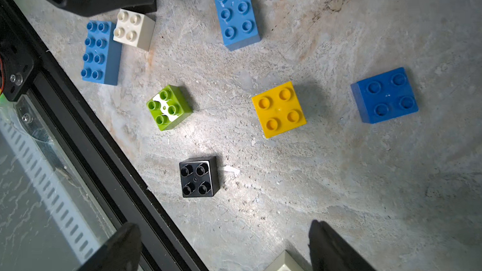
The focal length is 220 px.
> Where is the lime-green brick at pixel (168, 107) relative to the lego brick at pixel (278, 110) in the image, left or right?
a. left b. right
a
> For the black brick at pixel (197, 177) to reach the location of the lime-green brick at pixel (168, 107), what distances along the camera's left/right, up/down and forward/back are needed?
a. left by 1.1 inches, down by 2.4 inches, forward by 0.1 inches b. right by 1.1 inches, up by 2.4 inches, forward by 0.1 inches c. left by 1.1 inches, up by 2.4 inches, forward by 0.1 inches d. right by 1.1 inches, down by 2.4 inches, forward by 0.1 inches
c
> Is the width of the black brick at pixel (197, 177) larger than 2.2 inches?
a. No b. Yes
a
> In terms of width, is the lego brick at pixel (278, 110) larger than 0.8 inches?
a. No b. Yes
b
